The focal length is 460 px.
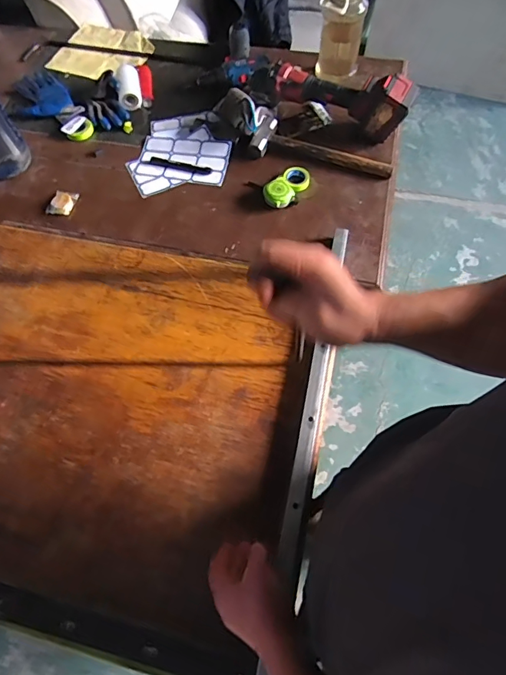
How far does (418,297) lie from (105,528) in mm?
566

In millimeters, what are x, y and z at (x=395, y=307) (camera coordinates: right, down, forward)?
(137, -30, 443)

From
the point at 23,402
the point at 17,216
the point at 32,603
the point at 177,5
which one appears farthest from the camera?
the point at 177,5

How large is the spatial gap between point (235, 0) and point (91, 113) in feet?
3.370

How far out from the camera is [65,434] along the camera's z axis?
75.8cm

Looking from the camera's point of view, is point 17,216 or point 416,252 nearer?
point 17,216

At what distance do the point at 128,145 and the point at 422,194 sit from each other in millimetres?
1281

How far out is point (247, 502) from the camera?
71.6 centimetres

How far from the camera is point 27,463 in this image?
73.9 centimetres

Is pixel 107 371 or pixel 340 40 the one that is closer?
pixel 107 371

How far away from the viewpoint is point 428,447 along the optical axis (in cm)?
37.2

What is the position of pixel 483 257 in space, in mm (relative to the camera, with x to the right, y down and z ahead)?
(848, -299, 1689)

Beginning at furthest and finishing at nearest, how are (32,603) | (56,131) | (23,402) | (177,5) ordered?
(177,5) > (56,131) > (23,402) > (32,603)

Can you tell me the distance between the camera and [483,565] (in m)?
0.322

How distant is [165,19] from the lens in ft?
4.715

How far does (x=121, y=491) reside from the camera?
28.36 inches

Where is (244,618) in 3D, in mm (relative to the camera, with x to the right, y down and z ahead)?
(-10, 314, 531)

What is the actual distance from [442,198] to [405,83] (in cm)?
107.6

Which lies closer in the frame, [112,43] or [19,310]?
[19,310]

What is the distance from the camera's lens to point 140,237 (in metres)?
0.916

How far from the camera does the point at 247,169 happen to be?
3.238 feet

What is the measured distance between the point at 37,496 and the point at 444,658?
2.110 feet

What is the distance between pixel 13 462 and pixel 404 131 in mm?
2001
